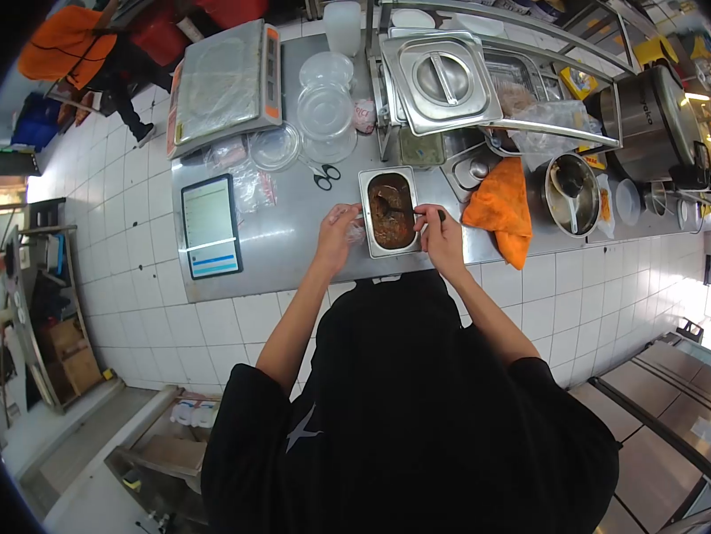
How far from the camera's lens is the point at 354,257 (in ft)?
2.26

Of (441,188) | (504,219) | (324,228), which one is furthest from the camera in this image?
(441,188)

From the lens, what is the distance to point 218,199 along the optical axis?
0.62m

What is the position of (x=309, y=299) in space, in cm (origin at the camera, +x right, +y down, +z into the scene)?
(-8.1, 5.6, 47.6)

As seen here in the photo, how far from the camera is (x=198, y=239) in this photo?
2.108 feet

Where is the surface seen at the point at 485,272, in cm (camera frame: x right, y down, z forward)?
(78.0, 3.0, 150.5)

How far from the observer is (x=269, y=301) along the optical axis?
1548 millimetres

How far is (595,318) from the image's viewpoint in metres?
1.56

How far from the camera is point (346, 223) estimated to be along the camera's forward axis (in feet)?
1.61

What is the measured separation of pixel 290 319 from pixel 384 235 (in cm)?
28.5

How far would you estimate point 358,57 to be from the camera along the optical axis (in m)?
0.58

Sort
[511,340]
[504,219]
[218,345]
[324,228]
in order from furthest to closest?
[218,345], [504,219], [324,228], [511,340]

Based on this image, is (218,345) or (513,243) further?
(218,345)

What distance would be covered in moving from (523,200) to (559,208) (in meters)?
0.17

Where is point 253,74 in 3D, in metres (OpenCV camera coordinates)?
(-0.241, -0.439, 0.475)

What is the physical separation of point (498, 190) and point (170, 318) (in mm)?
2039

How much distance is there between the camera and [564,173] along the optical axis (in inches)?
22.67

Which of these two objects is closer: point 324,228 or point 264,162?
point 324,228

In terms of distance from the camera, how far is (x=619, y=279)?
1.54 meters

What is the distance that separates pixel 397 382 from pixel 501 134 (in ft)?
3.86

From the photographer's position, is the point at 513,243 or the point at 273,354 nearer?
the point at 273,354

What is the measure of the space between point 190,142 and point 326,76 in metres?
0.36

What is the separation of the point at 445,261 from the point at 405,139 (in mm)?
293
